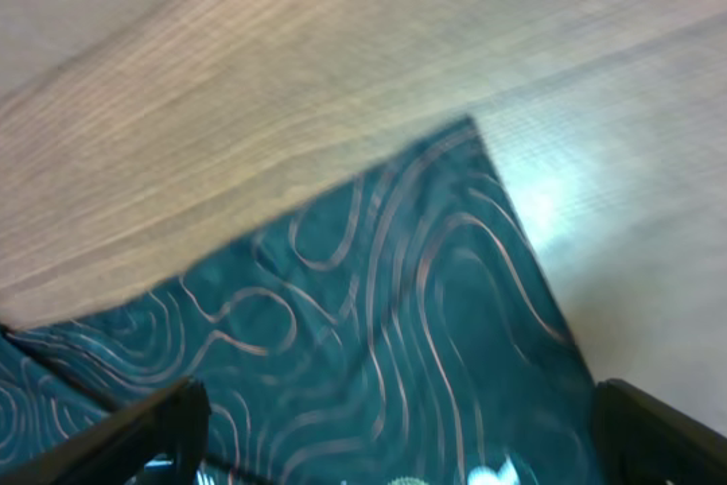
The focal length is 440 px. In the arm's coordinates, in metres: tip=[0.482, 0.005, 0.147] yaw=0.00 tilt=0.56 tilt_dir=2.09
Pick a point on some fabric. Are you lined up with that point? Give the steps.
Fabric: at (365, 329)
Where the gripper would land: (481, 317)
Error right in the picture ≈ -0.070 m
Error up in the picture ≈ -0.010 m
Picture right, in the arm's axes = (cos(yaw), sin(yaw)) = (cos(0.00), sin(0.00)) = (1.000, 0.000)
Picture up, in the arm's axes = (-sin(yaw), cos(yaw)) = (0.000, 1.000)
Move = error right × picture right + error up × picture up = -0.070 × (1.000, 0.000) + (-0.010) × (0.000, 1.000) = (-0.070, -0.010) m
Goal = tip + move = (0.482, 0.005) + (-0.070, -0.010) = (0.412, -0.005) m
Distance to move = √((-0.070)² + (-0.010)²) = 0.071 m
Lined up (within 0.02 m)? 0.071 ≥ 0.02, so no
